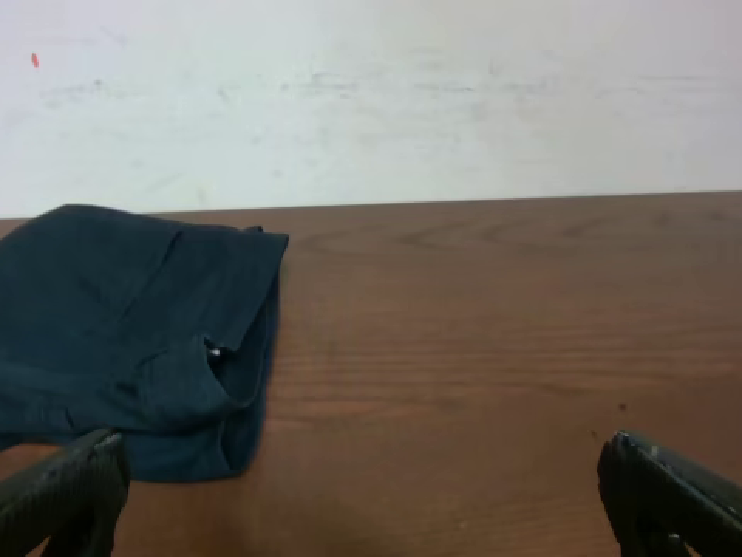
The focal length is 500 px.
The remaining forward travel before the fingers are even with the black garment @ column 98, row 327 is 0.21 m.
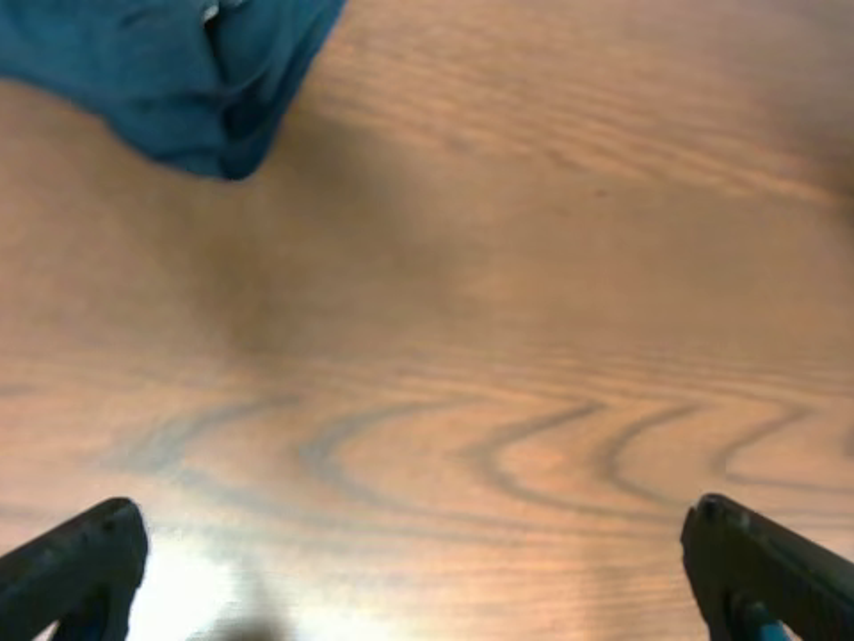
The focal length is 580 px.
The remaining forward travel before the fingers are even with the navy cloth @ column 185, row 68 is 0.25 m.
